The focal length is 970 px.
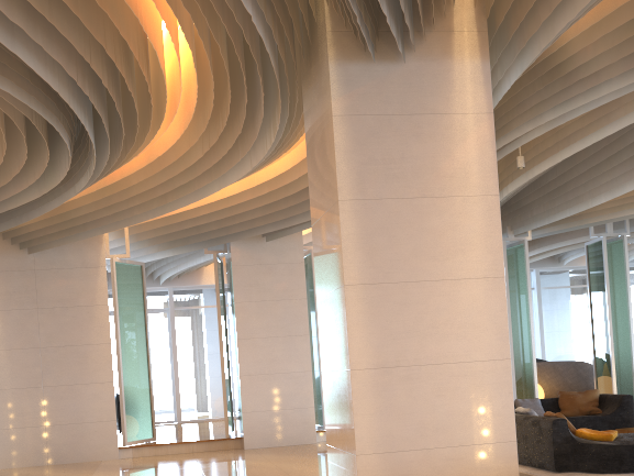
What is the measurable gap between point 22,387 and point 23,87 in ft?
30.9

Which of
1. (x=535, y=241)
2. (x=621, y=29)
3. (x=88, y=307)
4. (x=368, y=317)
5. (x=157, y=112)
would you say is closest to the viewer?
(x=368, y=317)

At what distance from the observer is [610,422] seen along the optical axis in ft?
45.1

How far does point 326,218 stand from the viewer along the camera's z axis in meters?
7.73

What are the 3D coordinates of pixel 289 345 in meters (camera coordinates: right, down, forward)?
(-0.47, 1.84, 16.64)

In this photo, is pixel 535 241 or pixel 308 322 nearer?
pixel 308 322

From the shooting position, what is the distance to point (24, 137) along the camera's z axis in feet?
31.8

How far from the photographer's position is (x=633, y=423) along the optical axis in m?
13.8

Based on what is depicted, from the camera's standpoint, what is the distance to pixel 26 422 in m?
16.0

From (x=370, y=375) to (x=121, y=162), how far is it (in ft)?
17.2

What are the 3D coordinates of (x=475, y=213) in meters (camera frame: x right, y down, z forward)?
(1.20, -0.18, 7.41)

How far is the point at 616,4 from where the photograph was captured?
7779mm

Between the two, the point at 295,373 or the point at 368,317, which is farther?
the point at 295,373

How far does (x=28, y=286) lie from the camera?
16376 mm

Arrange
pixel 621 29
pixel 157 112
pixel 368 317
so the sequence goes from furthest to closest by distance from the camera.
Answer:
pixel 157 112, pixel 621 29, pixel 368 317

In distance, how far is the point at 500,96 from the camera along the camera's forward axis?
8613 mm

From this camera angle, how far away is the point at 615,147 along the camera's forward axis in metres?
12.8

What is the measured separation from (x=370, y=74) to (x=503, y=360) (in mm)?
2352

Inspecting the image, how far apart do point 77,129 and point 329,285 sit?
4.20m

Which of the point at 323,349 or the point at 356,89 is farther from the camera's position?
the point at 323,349

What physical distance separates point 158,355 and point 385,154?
17371 millimetres

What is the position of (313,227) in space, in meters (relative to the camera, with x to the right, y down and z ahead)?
(-0.03, -0.09, 8.35)

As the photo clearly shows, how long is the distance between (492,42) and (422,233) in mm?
1916
